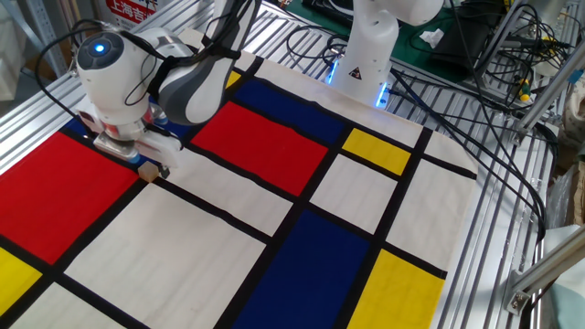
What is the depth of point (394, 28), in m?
0.967
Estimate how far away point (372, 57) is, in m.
0.994
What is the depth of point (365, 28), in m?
0.953
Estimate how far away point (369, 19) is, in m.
0.949
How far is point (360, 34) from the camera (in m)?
0.966
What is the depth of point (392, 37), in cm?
96.7
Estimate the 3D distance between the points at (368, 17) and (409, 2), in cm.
14.0
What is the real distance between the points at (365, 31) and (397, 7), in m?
0.119
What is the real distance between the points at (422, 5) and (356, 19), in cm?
18.3
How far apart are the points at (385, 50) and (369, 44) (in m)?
0.045
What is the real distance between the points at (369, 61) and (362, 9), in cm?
12.5
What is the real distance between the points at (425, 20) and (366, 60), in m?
0.184
